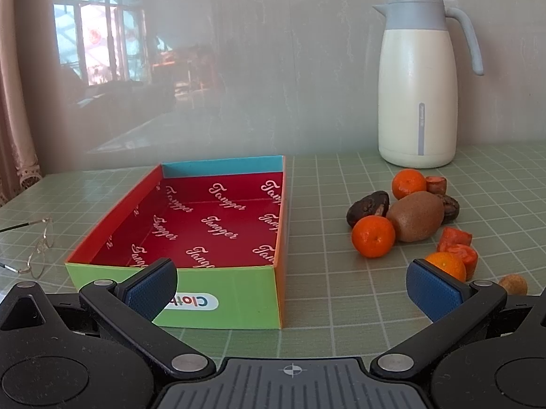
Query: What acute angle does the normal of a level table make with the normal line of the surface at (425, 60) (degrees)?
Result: 81°
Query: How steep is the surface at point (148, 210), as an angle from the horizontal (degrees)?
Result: 88°
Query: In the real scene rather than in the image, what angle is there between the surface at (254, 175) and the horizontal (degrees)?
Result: 85°
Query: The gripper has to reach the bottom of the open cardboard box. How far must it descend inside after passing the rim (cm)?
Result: 5.6 cm
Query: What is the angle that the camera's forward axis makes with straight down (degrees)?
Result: 64°
